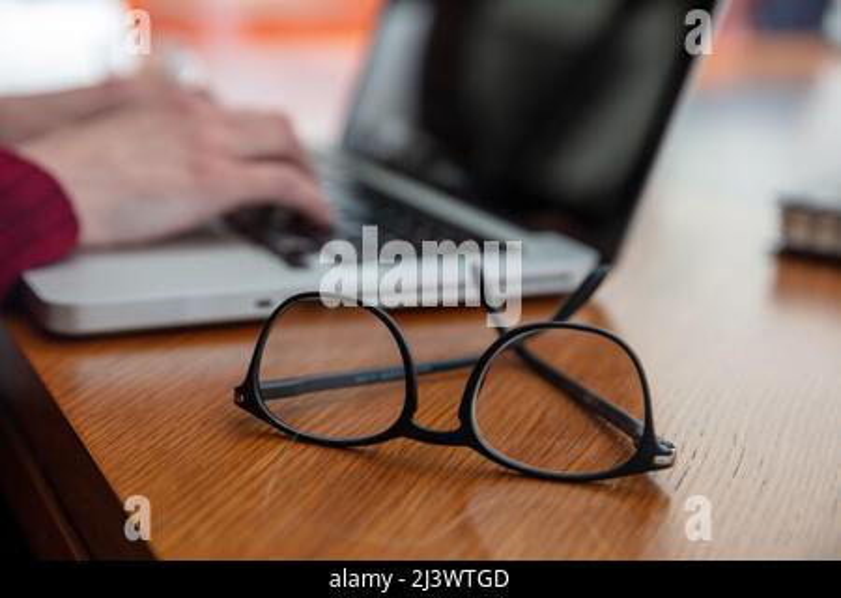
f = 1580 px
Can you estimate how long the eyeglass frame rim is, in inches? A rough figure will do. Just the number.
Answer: 6
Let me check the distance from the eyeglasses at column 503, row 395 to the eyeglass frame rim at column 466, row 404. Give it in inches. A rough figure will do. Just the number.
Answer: 2
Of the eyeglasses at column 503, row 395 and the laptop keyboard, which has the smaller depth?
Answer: eyeglasses
